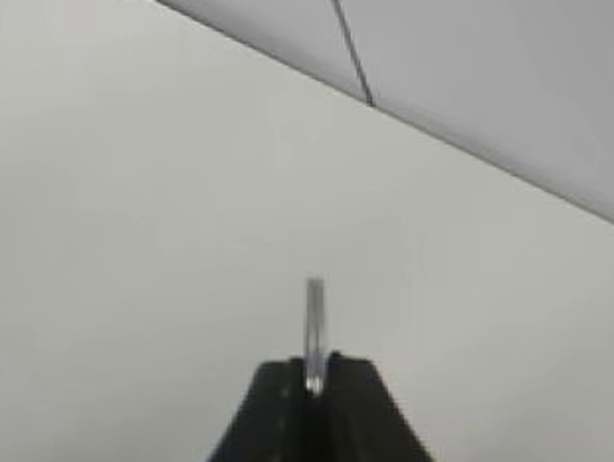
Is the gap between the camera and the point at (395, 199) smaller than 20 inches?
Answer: yes
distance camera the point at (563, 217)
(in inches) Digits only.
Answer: 13.3
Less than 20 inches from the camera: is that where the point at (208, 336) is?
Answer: yes
